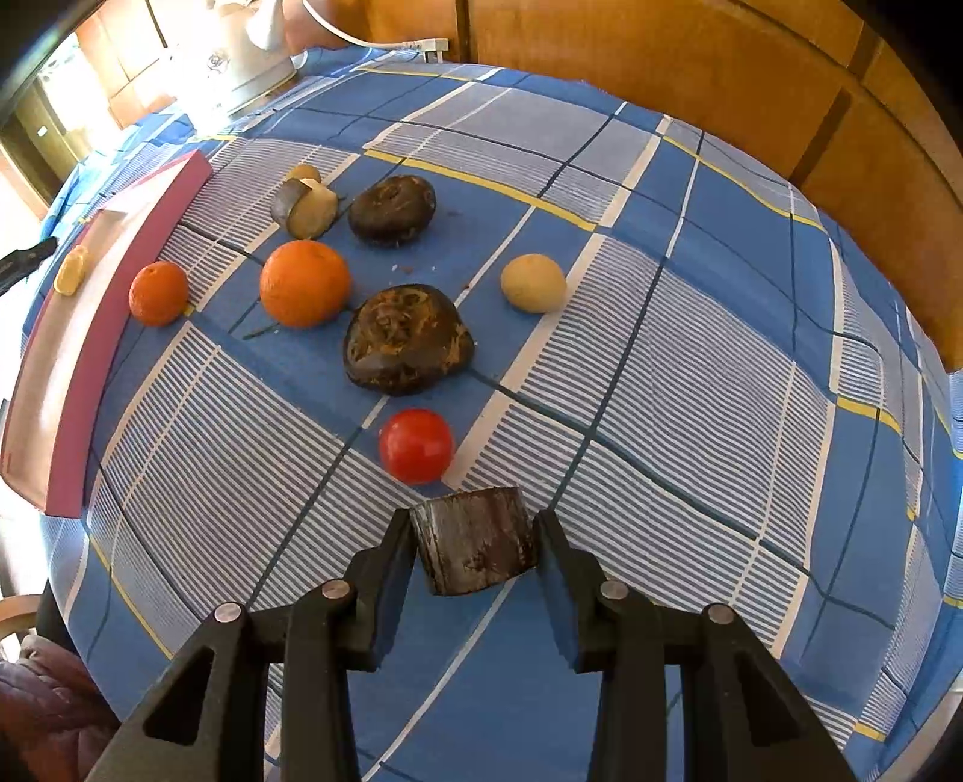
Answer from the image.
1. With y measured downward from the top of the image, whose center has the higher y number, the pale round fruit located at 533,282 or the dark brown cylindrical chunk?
the dark brown cylindrical chunk
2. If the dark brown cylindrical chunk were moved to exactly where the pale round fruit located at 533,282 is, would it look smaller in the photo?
yes
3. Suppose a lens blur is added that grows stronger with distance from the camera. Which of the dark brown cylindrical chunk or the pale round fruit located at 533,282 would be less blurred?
the dark brown cylindrical chunk
